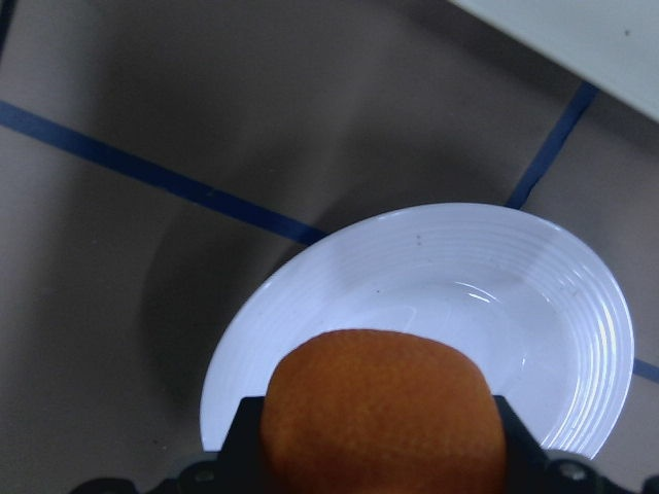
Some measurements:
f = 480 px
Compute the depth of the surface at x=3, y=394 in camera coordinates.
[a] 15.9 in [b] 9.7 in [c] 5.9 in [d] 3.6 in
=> [b]
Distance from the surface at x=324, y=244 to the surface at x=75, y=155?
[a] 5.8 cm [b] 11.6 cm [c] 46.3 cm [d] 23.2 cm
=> [b]
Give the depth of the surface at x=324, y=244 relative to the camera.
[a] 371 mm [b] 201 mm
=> [b]
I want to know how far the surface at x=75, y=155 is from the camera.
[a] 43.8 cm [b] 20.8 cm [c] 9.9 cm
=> [b]
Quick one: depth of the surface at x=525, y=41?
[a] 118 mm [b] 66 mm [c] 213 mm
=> [c]
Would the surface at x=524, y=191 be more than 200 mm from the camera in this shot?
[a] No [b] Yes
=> [b]
